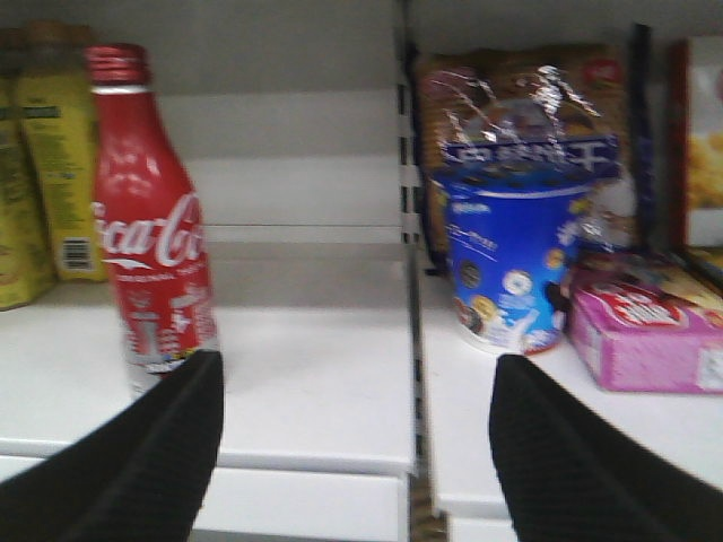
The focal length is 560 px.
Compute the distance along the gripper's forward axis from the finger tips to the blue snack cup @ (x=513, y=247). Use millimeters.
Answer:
It's 203 mm.
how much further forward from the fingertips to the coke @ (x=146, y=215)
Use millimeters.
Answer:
156 mm along the approach axis.
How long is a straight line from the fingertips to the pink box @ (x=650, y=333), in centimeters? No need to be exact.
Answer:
The gap is 24 cm.
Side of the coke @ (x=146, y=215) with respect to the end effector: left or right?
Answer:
I'm going with left.
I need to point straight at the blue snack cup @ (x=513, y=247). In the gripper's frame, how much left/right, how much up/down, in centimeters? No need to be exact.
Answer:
To line the gripper up with the blue snack cup @ (x=513, y=247) in its own frame, it should move 9 cm right and 4 cm down.
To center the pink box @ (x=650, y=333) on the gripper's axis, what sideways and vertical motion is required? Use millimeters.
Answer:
The sideways and vertical offset from the gripper's axis to the pink box @ (x=650, y=333) is 156 mm right and 77 mm down.
